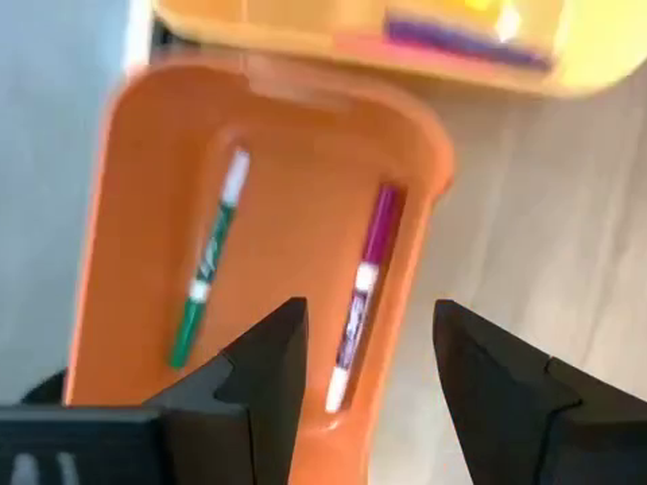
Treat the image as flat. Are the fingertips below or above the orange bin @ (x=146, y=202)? The fingertips appear below the orange bin @ (x=146, y=202) in the image.
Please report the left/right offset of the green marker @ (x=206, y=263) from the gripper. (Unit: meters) Something like 0.086 meters to the left.
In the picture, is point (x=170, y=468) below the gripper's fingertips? Yes.
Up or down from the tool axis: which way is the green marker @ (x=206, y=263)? For pointing at the green marker @ (x=206, y=263), the required vertical shift in the tool frame is down.
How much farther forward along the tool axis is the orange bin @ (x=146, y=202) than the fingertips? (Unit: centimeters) 10.8 centimeters in the pointing direction.
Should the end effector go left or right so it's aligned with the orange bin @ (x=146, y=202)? My answer: left.
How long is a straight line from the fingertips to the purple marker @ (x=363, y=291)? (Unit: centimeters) Looks like 13.3 centimeters.
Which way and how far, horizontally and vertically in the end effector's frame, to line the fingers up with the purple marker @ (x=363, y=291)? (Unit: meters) Shift 0.003 meters to the right and 0.051 meters down.
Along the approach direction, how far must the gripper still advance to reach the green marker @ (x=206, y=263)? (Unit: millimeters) The green marker @ (x=206, y=263) is 136 millimeters ahead.
